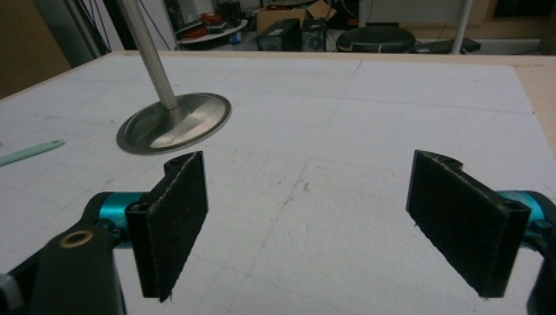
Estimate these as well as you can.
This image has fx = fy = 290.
1. Can you tell how far point (312, 292) is from the camera?
a) 174 millimetres
b) 270 millimetres
c) 420 millimetres
a
2. Can you tell how far point (99, 198) is from the camera?
a) 309 millimetres
b) 76 millimetres
c) 624 millimetres
d) 153 millimetres
b
3. Can you tell how far point (293, 176) is from the camera?
a) 259 millimetres
b) 471 millimetres
c) 857 millimetres
a
4. Can you tell how far point (298, 297) is from the camera?
a) 173 millimetres
b) 720 millimetres
c) 353 millimetres
a
5. Can you tell how far point (159, 15) is from the camera?
a) 2393 millimetres
b) 5125 millimetres
a
6. Can you tell how far point (84, 226) is from the camera?
a) 30 millimetres
b) 63 millimetres
c) 7 millimetres
d) 14 millimetres
b
